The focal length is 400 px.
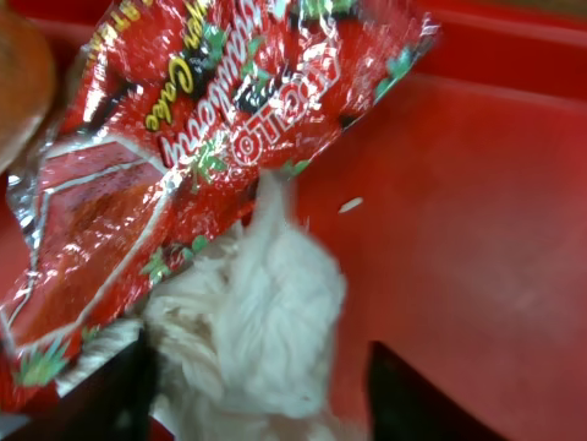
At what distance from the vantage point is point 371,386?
0.093 meters

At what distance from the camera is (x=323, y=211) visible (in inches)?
4.56

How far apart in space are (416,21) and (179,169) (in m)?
0.063

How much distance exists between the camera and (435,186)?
121 millimetres

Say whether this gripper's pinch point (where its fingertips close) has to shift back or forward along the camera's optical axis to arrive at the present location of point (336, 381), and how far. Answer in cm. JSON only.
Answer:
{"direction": "forward", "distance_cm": 2.8}

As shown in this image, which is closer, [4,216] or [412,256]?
[4,216]

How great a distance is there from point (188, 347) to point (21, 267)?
59 millimetres

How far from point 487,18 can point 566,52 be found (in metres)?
0.027

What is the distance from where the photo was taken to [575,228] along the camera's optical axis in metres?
0.131

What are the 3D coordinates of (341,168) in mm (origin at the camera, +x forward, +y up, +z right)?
(115, 15, 14)

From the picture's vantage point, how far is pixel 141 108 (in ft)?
0.287

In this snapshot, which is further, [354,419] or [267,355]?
[354,419]

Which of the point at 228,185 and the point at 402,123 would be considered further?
the point at 402,123

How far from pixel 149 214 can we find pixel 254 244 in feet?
0.096

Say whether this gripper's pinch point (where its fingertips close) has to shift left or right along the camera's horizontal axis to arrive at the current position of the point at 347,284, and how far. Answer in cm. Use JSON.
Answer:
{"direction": "right", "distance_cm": 2.5}

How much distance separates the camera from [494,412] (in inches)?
5.33

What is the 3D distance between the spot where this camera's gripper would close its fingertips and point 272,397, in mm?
17

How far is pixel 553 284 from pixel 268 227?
0.104 metres

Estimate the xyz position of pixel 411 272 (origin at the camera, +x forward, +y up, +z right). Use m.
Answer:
(0.123, -0.016, 0.035)

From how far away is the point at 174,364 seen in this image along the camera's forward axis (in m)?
0.081

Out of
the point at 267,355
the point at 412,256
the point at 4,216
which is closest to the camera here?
the point at 267,355

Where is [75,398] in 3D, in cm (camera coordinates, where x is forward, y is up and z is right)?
(6.3, -3.0, -3.6)

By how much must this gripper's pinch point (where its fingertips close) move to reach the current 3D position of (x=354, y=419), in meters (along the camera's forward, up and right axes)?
(0.031, -0.029, 0.028)

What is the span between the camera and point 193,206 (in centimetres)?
9.2

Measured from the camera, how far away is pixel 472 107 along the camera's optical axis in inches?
4.72

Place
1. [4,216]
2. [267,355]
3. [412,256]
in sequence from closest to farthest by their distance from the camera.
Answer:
[267,355], [4,216], [412,256]
